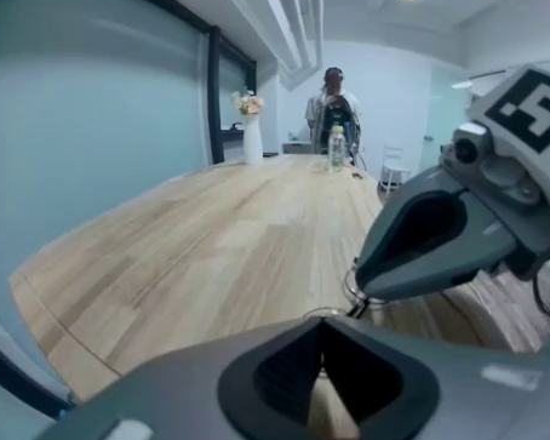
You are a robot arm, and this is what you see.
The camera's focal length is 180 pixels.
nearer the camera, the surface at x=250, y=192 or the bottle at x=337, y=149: The surface at x=250, y=192
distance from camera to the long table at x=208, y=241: 26.6 cm
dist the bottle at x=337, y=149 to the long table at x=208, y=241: 59.5 cm
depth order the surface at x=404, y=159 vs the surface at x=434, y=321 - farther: The surface at x=404, y=159
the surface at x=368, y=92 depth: 253.2 cm
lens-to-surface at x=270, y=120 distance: 222.4 cm
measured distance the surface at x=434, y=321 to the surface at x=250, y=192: 44.5 cm
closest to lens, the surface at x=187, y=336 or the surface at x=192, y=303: The surface at x=187, y=336
